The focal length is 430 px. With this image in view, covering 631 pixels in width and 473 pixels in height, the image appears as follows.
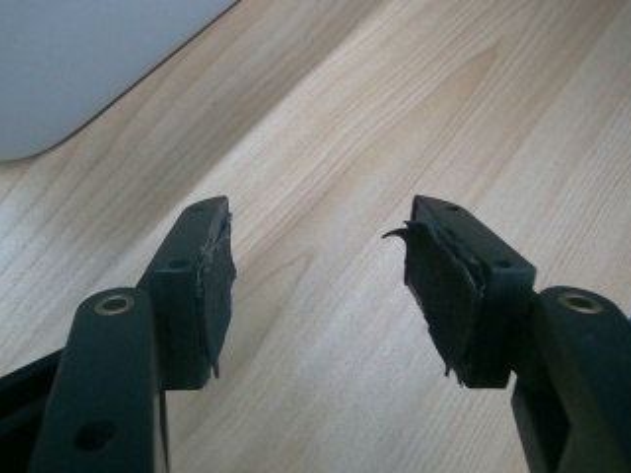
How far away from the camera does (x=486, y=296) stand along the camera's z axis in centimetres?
7.8

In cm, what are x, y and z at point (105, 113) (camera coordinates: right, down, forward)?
(-8.0, -4.7, 15.8)

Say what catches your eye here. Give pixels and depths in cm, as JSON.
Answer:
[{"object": "tray", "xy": [20, 69], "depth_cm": 11.4}]

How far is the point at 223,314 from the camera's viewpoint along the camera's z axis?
0.308 ft

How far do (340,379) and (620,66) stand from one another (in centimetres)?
22.2

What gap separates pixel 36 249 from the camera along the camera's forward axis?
0.461 ft

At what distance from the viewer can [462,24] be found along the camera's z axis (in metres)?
0.214

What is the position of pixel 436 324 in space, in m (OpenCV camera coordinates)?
(0.026, 0.019, 0.095)

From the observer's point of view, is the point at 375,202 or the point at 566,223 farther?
the point at 566,223

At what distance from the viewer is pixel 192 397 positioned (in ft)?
0.465

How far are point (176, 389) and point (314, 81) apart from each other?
0.144 metres

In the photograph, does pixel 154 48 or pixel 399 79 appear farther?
pixel 399 79

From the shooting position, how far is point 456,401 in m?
0.164

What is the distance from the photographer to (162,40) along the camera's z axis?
155 millimetres

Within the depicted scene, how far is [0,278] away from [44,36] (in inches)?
3.11

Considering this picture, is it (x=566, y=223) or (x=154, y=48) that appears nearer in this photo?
(x=154, y=48)

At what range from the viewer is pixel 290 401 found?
0.149m

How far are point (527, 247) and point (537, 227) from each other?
0.011 meters
